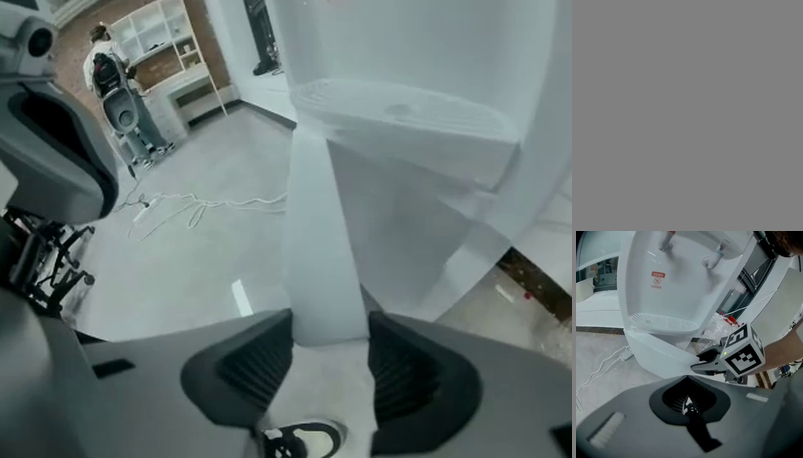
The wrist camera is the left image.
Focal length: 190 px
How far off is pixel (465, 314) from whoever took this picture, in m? Looks like 0.309 m.
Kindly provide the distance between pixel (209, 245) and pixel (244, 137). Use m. approx 1.077 m
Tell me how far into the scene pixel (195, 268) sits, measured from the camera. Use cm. Roughly 73.5 cm.
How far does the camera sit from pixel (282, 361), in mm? 90 mm or so.
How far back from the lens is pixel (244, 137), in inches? That's 59.0 in.
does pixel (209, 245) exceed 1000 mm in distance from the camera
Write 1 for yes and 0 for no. 0
